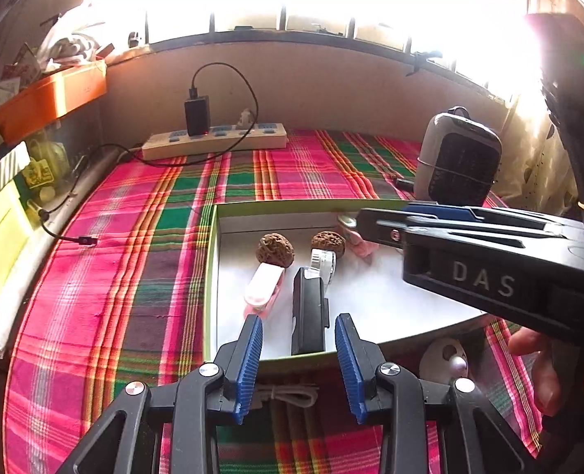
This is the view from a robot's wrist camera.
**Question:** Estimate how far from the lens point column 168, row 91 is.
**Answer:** In this image, the depth of point column 168, row 91 is roughly 40.9 cm.

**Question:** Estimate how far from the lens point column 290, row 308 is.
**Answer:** In this image, the depth of point column 290, row 308 is roughly 18.7 cm.

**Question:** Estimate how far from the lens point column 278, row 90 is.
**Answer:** In this image, the depth of point column 278, row 90 is roughly 45.9 cm.

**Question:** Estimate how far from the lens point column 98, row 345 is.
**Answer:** In this image, the depth of point column 98, row 345 is roughly 14.4 cm.

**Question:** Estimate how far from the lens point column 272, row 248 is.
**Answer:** In this image, the depth of point column 272, row 248 is roughly 19.8 cm.

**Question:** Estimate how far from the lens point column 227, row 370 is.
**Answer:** In this image, the depth of point column 227, row 370 is roughly 7.6 cm.

